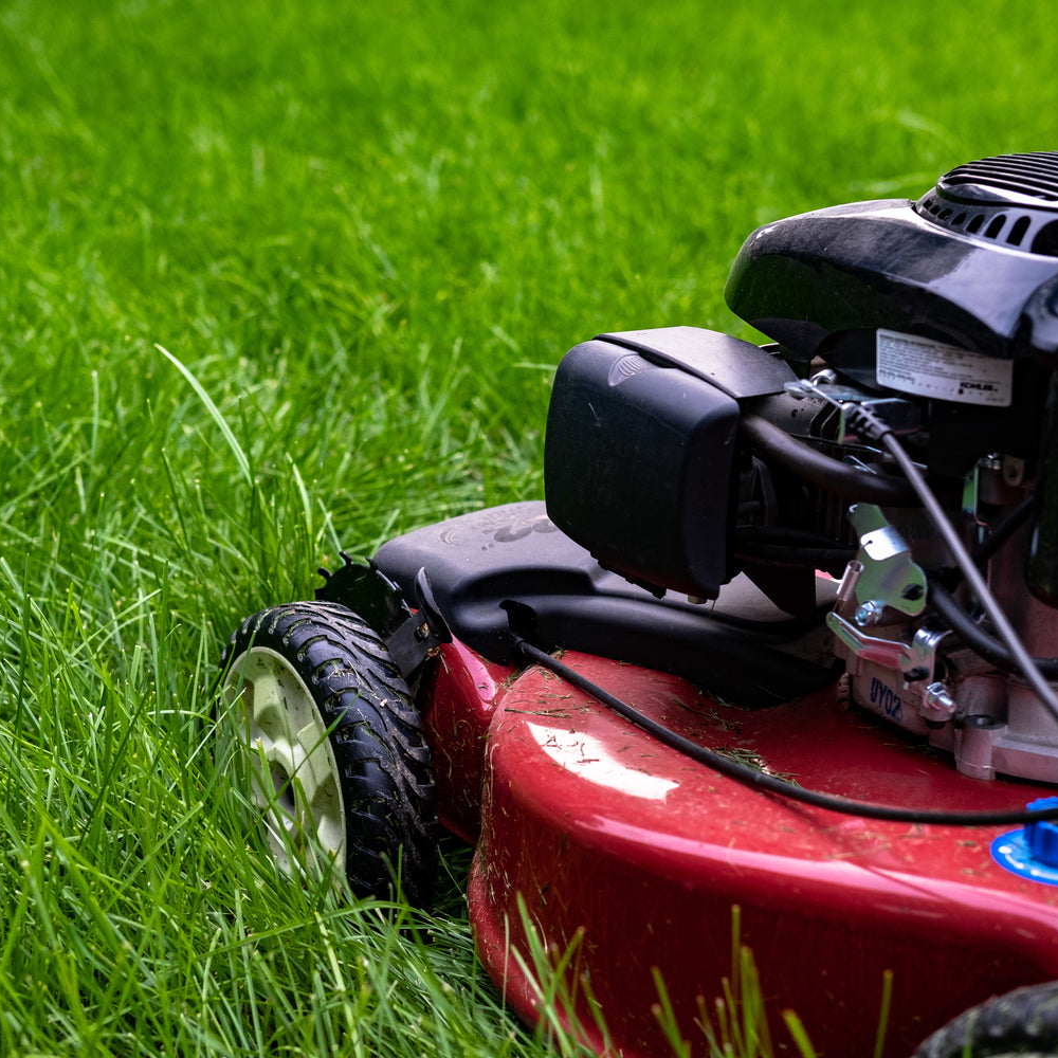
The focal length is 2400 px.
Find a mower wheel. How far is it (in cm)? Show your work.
Position in the image: (329, 749)
Edges: (266, 613), (415, 905)
Apparent span = √((415 - 266)² + (905 - 613)²) = 328 px
Physical span ≈ 18.5 cm
Distance = focal length × physical span / apparent span = 2400 × 18.5 / 328 = 135.4 cm
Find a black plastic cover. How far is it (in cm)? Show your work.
Position in the image: (595, 606)
Edges: (385, 546), (833, 679)
Apparent span = √((833 - 385)² + (679 - 546)²) = 467 px
Physical span ≈ 26.9 cm
Distance = focal length × physical span / apparent span = 2400 × 26.9 / 467 = 138.2 cm
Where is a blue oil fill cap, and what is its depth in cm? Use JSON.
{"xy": [1045, 847], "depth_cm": 108.4}
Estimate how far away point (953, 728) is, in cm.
121.3
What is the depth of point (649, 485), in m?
1.200
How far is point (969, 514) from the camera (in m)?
1.167
